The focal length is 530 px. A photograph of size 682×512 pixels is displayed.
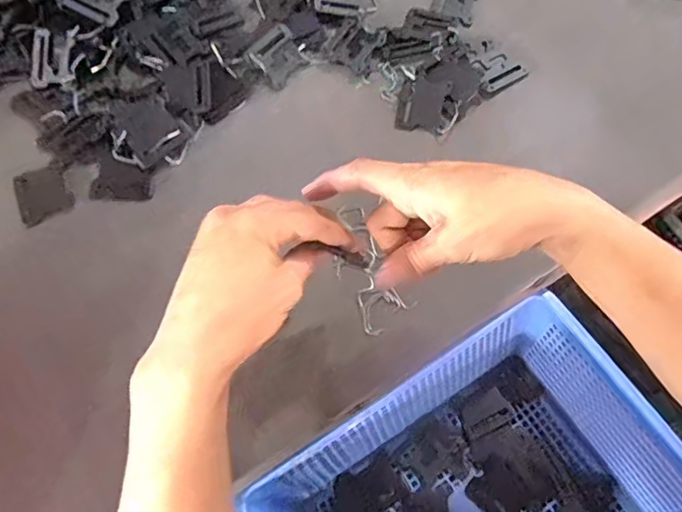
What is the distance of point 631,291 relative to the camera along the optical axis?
10.56 inches

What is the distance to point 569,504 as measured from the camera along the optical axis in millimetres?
455

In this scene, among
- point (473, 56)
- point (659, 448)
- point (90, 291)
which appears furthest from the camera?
point (473, 56)

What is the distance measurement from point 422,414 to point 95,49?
0.455 metres

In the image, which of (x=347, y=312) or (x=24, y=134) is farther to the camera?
(x=24, y=134)

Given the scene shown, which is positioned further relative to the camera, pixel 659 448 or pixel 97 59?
pixel 97 59

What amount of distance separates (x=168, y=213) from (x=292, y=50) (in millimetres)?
187

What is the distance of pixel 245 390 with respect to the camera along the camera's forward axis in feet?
1.285

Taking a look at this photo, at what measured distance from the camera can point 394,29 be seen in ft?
1.675

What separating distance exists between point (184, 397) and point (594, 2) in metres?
0.519

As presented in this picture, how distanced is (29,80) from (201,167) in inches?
7.60

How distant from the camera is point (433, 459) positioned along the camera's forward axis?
0.485m

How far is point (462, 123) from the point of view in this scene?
1.545 feet

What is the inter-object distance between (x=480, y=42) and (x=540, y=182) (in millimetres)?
289

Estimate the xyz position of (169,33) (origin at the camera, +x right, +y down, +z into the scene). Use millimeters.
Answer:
(-159, -209, 523)

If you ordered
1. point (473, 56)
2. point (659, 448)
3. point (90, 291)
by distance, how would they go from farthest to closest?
point (473, 56) > point (90, 291) > point (659, 448)

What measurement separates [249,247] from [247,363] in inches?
5.90

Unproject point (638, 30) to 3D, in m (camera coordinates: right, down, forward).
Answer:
(0.288, -0.218, 0.486)

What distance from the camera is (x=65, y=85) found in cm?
51.8

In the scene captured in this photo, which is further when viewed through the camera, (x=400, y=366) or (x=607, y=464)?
(x=607, y=464)

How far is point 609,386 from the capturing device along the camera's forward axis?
1.341ft

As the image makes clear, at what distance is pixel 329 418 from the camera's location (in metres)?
0.394

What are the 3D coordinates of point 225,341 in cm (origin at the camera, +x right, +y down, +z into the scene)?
(-5.5, 4.1, 26.7)
